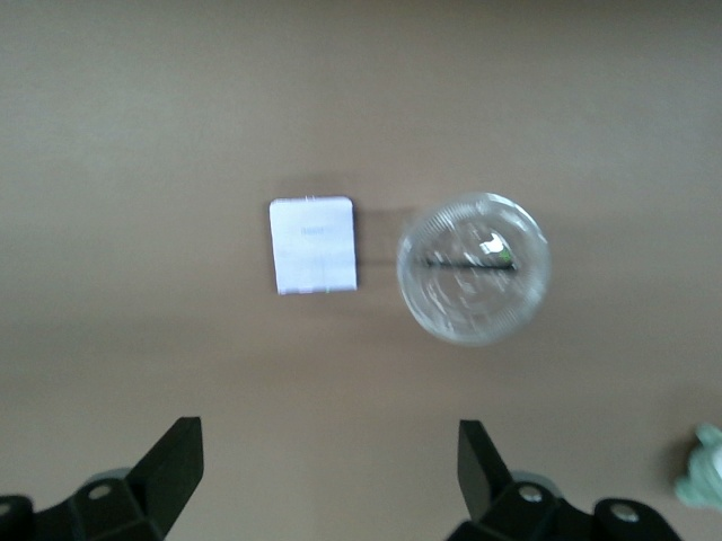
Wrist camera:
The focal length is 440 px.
depth at the surface at [527, 102] (cm) = 40
true distance the surface at [62, 90] to the surface at [109, 285] (cm) = 17
the surface at [314, 440] distance from lens (cm) = 46
the surface at [314, 440] → the surface at [72, 514] length (cm) = 38
3D dist the surface at [527, 102] to the surface at [449, 162] (cm) = 9
distance from camera to the surface at [109, 285] (cm) = 41
farther from viewpoint the surface at [449, 162] vs the surface at [72, 514] = surface at [449, 162]
the surface at [36, 285] distance to camera (cm) = 40
